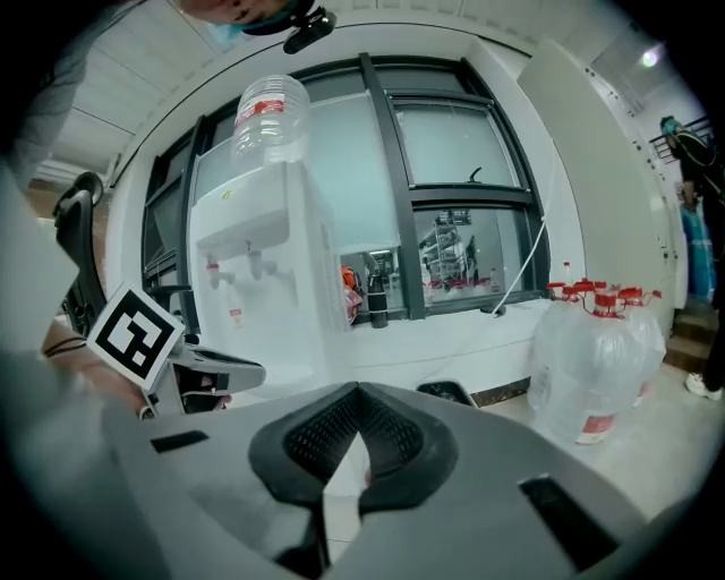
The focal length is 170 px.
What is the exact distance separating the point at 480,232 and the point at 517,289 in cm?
48.5

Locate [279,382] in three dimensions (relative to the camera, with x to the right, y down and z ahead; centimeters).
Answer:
(-14.5, 15.3, 26.2)

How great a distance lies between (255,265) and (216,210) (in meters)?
0.161

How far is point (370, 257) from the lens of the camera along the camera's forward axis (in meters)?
0.926

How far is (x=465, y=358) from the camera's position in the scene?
0.570 meters

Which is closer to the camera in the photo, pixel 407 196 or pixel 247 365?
pixel 247 365

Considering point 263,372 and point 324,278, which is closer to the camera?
point 263,372

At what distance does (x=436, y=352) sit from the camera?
1.905 feet

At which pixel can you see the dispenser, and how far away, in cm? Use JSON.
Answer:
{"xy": [266, 296], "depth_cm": 29.9}

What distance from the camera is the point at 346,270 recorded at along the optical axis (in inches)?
32.94

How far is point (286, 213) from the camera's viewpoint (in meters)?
0.256

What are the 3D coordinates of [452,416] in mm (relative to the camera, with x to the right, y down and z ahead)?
(41, 56, 64)

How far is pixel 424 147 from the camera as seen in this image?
806 mm

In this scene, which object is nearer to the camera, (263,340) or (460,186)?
(263,340)

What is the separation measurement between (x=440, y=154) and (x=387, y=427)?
125.1 cm

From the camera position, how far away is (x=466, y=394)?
46.6cm

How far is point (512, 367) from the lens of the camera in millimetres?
548

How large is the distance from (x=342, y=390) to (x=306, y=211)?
0.898 ft
